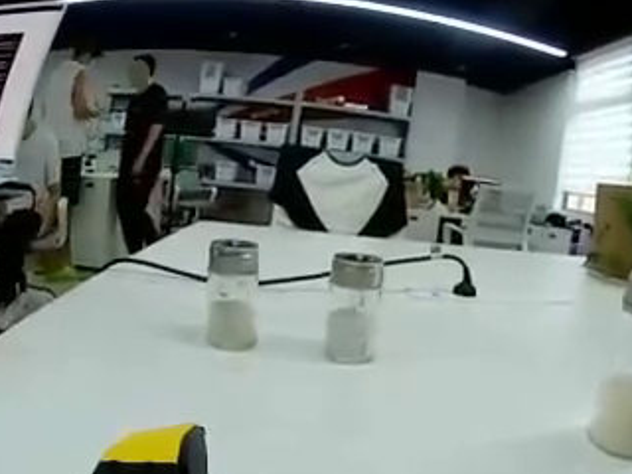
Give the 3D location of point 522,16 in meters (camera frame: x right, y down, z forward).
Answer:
(1.843, -2.176, 3.240)

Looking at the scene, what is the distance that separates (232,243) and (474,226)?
2.360m

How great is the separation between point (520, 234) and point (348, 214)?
5.875ft

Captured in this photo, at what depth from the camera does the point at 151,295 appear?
1.539 feet

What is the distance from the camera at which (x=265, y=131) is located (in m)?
5.026

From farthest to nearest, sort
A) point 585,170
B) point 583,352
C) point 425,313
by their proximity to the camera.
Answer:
point 585,170 → point 425,313 → point 583,352

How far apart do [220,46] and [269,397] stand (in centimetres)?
540.9

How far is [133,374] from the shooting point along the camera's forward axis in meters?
0.281

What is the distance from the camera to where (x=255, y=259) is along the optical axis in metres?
0.350

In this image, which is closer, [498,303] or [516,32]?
[498,303]

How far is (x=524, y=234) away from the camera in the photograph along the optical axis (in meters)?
2.592

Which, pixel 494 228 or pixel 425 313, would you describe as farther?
pixel 494 228

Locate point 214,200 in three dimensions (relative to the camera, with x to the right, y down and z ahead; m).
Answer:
(-1.245, -0.433, 4.923)

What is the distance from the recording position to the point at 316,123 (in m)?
4.970

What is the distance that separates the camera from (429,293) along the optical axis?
0.592 metres

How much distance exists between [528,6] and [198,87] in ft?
12.738

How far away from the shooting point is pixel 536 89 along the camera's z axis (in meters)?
4.307
